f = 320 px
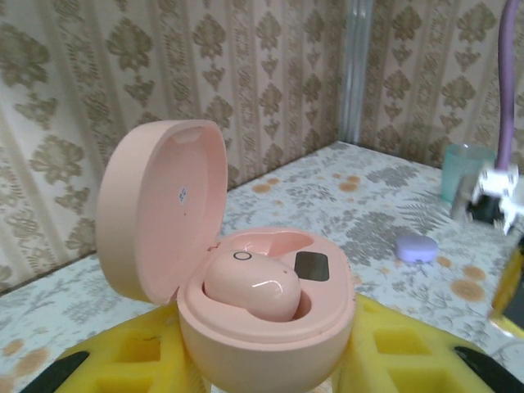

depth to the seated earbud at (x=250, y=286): 6.3 cm.
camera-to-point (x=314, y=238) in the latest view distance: 9.7 cm.
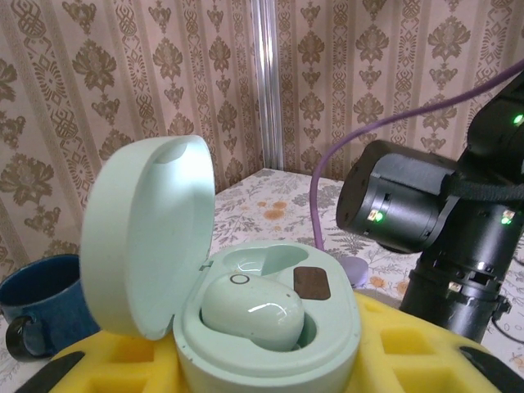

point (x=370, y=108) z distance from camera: 70.8 cm.
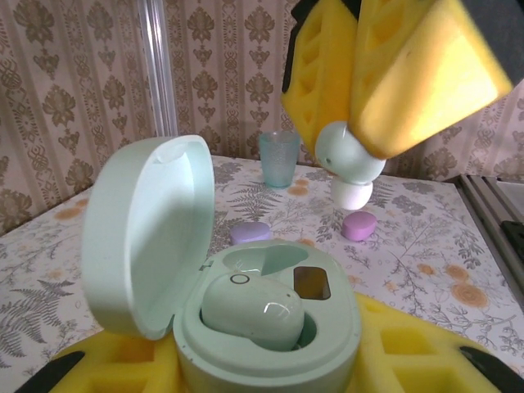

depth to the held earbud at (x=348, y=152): 8.4 cm.
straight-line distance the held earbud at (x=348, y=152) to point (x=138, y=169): 5.3 cm.
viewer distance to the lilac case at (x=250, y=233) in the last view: 45.1 cm.
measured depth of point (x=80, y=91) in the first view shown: 44.2 cm.
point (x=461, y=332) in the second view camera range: 21.6 cm.
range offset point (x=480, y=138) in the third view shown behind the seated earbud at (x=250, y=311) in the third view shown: 60.2 cm.
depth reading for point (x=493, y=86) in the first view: 64.2 cm.
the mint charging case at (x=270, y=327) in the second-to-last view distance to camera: 5.9 cm.
